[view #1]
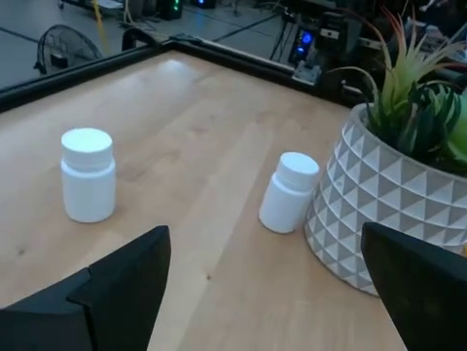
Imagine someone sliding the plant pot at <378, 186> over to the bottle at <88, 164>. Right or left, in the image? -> left
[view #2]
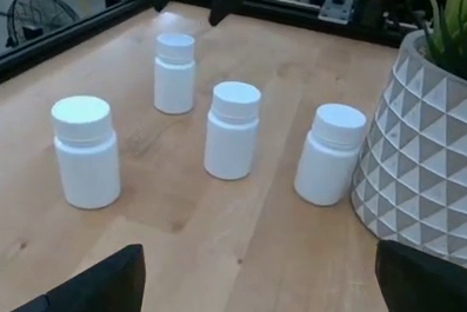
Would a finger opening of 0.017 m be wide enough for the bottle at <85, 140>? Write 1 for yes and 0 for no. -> 0
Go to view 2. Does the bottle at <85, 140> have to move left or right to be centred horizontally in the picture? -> right
